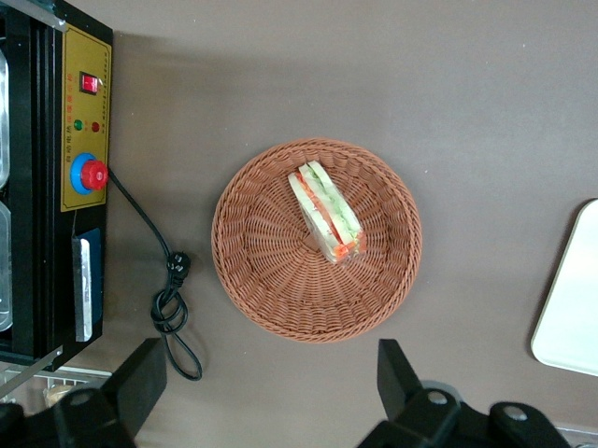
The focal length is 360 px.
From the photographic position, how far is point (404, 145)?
527 millimetres

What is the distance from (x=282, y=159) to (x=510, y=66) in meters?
0.339

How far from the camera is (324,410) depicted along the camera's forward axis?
61.9 centimetres

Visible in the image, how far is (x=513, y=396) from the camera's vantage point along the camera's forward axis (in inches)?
23.00

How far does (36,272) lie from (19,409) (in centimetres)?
42.8

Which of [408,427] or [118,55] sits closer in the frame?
[408,427]

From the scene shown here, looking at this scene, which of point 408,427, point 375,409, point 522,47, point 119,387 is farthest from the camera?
point 375,409

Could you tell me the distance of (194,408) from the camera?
641 millimetres

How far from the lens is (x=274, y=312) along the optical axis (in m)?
0.553

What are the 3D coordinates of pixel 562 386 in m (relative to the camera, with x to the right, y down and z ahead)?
(0.414, 0.252, 0.574)

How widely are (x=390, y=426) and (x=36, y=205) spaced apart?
51.1cm

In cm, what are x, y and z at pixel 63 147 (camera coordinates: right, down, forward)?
(-30.4, -10.3, 45.9)

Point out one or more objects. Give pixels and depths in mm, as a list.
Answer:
- sandwich (326, 211): 453 mm
- basket (263, 281): 570 mm

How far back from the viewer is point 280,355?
60.7cm

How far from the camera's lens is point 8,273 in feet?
1.524

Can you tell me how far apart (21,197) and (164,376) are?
0.420 metres

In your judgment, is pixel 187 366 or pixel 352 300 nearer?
pixel 352 300

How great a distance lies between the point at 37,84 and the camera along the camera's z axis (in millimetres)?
420
